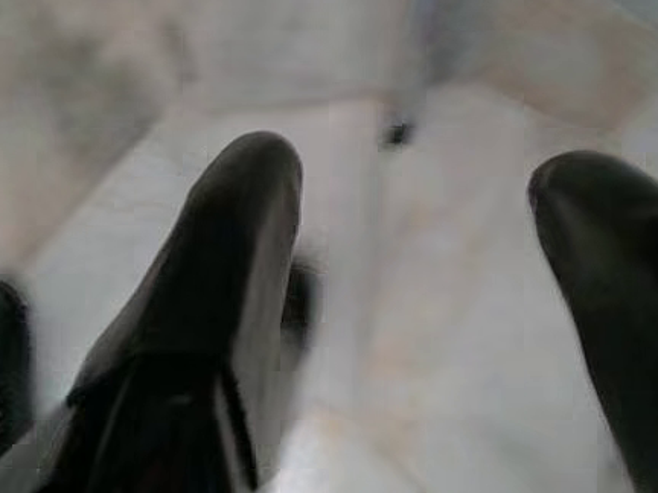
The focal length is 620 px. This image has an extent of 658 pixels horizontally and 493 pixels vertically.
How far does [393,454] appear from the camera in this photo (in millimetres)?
659

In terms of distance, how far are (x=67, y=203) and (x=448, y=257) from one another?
402mm

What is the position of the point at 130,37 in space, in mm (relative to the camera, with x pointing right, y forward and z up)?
(-207, 624, 219)

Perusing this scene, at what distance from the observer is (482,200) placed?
0.627 metres

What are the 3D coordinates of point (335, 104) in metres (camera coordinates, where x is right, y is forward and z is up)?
(0.007, 0.621, 0.147)

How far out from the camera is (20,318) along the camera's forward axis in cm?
64.9

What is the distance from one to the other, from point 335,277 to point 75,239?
0.277 m

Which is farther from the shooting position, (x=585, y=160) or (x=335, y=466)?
(x=335, y=466)

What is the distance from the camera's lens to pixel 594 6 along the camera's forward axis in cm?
60.9

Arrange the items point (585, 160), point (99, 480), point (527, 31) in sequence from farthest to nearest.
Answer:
point (527, 31), point (585, 160), point (99, 480)

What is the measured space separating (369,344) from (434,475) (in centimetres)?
15.4

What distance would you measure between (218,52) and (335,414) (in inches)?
15.57

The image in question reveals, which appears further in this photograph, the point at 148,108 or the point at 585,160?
the point at 148,108

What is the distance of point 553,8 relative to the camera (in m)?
0.605

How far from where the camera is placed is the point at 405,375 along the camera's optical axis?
64.9 centimetres

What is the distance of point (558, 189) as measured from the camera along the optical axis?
96 mm

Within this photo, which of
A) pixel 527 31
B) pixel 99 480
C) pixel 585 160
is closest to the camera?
pixel 99 480

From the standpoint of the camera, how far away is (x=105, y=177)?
641 mm

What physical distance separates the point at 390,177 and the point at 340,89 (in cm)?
10.4

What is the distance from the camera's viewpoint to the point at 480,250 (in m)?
0.633

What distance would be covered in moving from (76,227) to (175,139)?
14.1 centimetres

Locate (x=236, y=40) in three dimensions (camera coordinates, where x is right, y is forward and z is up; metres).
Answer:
(-0.095, 0.620, 0.214)
